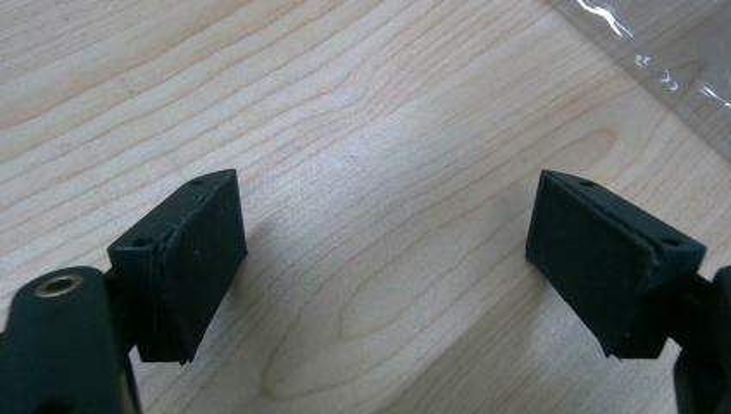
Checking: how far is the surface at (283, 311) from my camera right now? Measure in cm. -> 9.3
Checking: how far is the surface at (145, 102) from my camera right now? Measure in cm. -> 11.8
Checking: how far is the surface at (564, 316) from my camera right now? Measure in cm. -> 9.5
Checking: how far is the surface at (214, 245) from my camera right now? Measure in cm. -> 7.7
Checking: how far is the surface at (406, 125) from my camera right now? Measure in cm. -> 11.7
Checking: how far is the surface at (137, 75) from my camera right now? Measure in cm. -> 12.2
